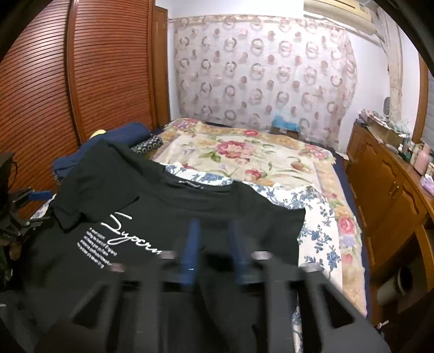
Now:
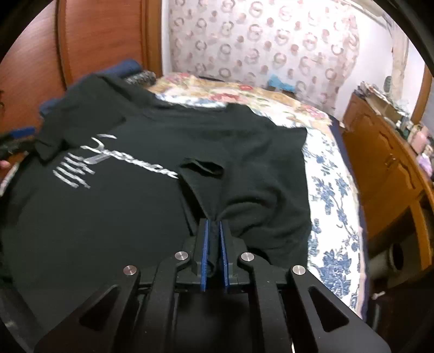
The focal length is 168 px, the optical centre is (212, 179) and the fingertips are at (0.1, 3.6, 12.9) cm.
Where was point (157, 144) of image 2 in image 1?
[171, 233]
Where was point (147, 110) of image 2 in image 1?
[159, 189]
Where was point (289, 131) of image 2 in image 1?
[289, 213]
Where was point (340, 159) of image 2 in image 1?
[335, 228]
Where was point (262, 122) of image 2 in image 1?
[265, 205]
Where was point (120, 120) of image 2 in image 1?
[134, 199]
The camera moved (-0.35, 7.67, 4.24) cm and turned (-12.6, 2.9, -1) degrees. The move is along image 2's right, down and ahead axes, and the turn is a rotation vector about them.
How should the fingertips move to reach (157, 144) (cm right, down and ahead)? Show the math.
Same point in image 1: (171, 233)
Lens distortion: too large to triangulate
Depth by eye ≈ 21.9 cm
Right of the camera ≈ -7.6 cm
Down from the camera ≈ -4.9 cm
From the fingertips = (right, down, depth) − fingertips = (-7.6, -4.9, 21.9) − (0.1, 3.6, 12.9) = (-7.7, -8.5, 9.0) cm
Is that point where the fingertips would close? no
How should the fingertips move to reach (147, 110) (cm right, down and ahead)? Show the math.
Same point in image 1: (159, 189)
Lens distortion: too large to triangulate
Depth by eye ≈ 28.7 cm
Right of the camera ≈ -12.5 cm
Down from the camera ≈ -13.4 cm
From the fingertips = (right, down, depth) − fingertips = (-12.5, -13.4, 28.7) − (0.1, 3.6, 12.9) = (-12.6, -17.0, 15.8) cm
Is that point where the fingertips would close? no
